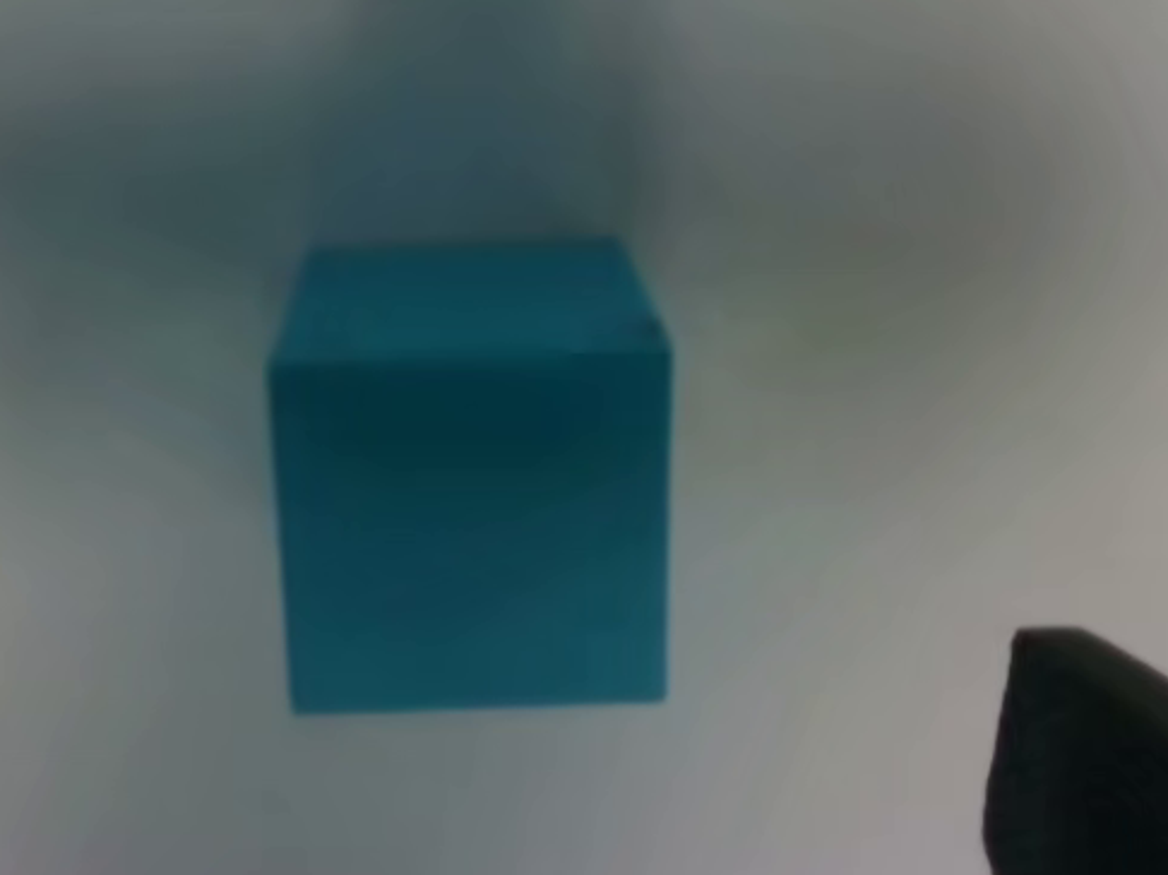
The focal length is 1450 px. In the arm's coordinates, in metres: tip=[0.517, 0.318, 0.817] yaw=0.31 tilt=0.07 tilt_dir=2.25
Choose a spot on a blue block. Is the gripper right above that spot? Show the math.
Blue block: pixel (472, 397)
Where the gripper would land: (466, 527)
Offset right in the image ≈ 0.000 m
Offset up in the image ≈ 0.015 m
Image right, in the arm's axes = (cos(yaw), sin(yaw)) = (cos(0.31), sin(0.31)) = (0.952, 0.305)
Image up, in the arm's axes = (-sin(yaw), cos(yaw)) = (-0.305, 0.952)
Move = offset right × image right + offset up × image up = 0.000 × (0.952, 0.305) + 0.015 × (-0.305, 0.952) = (-0.005, 0.014) m
New position = tip + move = (0.517, 0.318) + (-0.005, 0.014) = (0.512, 0.332) m
Distance to move = √((-0.005)² + 0.014²) = 0.015 m
Lined up (within 0.02 m)? 0.015 < 0.02, so yes
